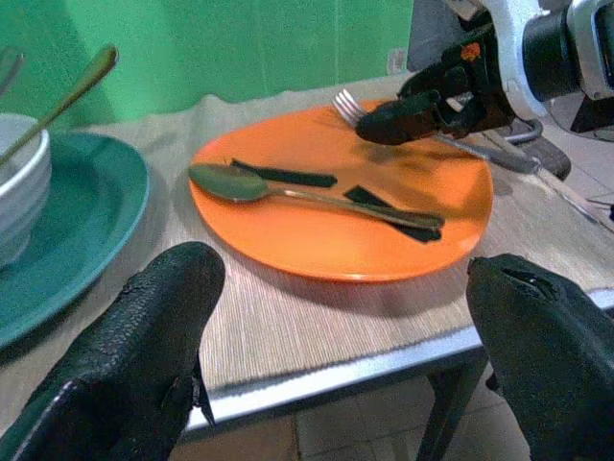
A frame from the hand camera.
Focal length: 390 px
Which one is farther, camera-wise: the surface at (31,381) or the surface at (342,133)?
the surface at (342,133)
Which is farther away in this picture, the surface at (286,364) or the surface at (146,49)?
the surface at (146,49)
what is distance between the surface at (578,31) and the surface at (342,133)
Round it. Spell it out.
nineteen centimetres
What is the Euclidean distance between the surface at (146,49) and the surface at (31,381)? Round it. Spell it out.
thirty centimetres
Is the surface at (578,31) nearer than 40 centimetres to the camera or not?
yes
Report the depth value at the surface at (339,246). Round it. Spell it out.
twenty-five centimetres
